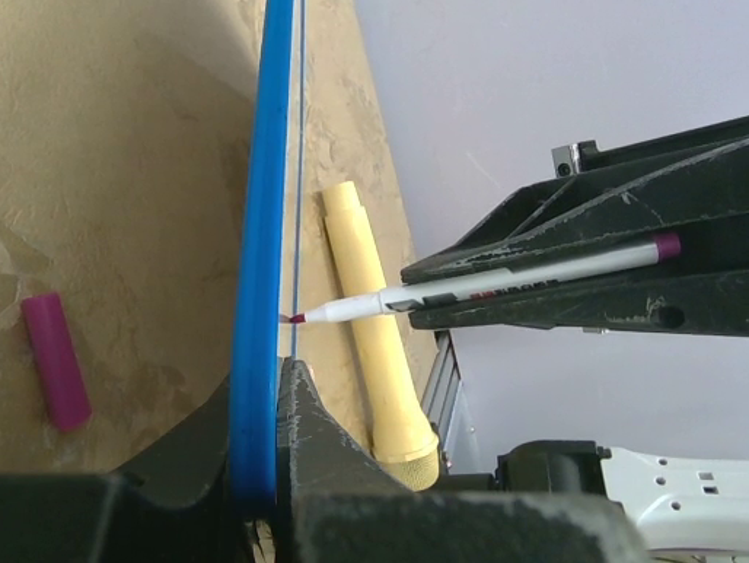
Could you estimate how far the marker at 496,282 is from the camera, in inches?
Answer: 7.6 inches.
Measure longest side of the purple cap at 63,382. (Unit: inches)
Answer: 1.6 inches.
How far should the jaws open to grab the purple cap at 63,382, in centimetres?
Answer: 1.1 centimetres.
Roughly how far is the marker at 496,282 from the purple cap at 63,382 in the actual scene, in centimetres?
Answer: 14.4 centimetres.
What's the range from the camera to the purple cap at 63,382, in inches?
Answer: 6.9 inches.
